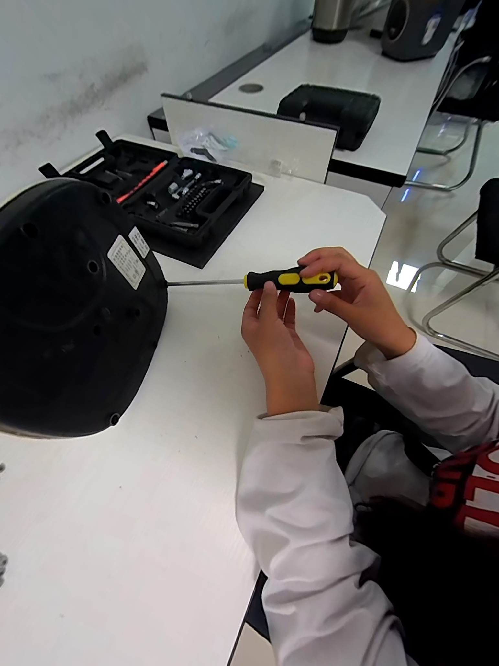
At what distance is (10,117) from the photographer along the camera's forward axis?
0.46m

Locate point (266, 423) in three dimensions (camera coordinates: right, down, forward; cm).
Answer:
(1.6, 8.4, 22.4)

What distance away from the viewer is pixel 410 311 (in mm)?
1406

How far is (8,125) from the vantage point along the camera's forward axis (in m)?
0.46

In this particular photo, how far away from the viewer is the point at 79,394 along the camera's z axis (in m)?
0.21

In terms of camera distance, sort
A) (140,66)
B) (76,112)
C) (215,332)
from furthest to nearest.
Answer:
(140,66)
(76,112)
(215,332)

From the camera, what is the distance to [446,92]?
1345 mm

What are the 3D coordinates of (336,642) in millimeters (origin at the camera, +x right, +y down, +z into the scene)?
(58, 208, 162)

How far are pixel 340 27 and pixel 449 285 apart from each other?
123.3 cm

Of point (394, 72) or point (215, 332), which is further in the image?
point (394, 72)

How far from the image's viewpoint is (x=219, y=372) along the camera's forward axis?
308 mm

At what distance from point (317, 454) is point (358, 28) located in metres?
1.69

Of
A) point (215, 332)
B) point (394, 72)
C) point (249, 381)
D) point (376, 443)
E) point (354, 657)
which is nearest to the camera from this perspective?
point (354, 657)

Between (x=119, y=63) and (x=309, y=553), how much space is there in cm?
94.3

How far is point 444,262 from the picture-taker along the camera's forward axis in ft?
4.43

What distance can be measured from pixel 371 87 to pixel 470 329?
4.192 ft

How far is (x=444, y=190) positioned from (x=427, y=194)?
0.12 m

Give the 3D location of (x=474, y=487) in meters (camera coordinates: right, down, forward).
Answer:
(0.196, 0.135, 0.210)

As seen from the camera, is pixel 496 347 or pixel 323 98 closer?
pixel 323 98

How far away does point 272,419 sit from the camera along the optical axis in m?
0.22

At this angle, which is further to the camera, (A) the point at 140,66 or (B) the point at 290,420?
(A) the point at 140,66

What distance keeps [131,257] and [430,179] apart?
274.3 centimetres

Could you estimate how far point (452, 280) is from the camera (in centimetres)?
131.1
